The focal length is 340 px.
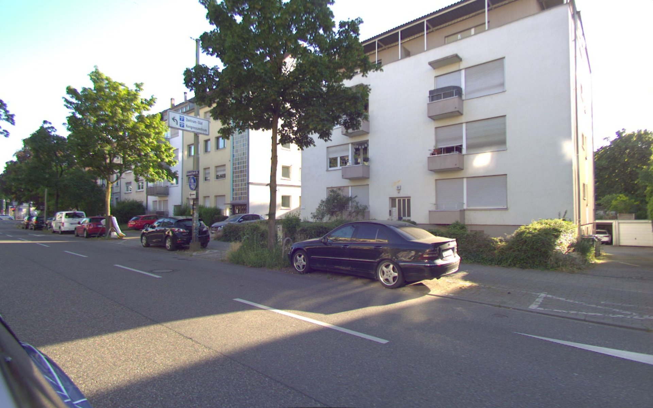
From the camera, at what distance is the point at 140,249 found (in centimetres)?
1549

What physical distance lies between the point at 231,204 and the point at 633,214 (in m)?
36.9

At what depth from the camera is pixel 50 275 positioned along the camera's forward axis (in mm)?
7805

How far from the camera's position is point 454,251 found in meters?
7.33

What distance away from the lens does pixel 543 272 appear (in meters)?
8.60

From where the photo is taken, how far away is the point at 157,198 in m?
40.8

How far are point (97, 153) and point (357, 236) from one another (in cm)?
2178

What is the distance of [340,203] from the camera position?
2131 cm

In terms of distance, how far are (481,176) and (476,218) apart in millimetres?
2078

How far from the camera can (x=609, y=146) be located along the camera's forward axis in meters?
54.9

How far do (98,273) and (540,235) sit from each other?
11428 millimetres

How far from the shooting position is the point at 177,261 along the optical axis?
1091 centimetres

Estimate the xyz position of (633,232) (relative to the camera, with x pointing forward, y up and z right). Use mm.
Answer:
(30759, -2573, 28276)

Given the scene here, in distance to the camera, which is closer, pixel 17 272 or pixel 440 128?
pixel 17 272

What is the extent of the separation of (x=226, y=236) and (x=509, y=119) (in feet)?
51.3

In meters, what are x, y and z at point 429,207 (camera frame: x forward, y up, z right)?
(18.81, -0.28, 5.99)

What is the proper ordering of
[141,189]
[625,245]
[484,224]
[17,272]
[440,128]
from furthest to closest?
[141,189] > [625,245] > [440,128] > [484,224] > [17,272]

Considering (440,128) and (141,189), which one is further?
(141,189)

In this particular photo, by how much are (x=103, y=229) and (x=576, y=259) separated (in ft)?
85.0

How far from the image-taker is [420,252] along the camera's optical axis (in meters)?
6.84

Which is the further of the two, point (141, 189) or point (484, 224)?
point (141, 189)

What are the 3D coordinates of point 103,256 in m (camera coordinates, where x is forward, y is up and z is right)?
(11.91, -1.84, -7.65)

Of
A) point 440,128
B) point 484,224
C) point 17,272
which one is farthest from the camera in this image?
point 440,128
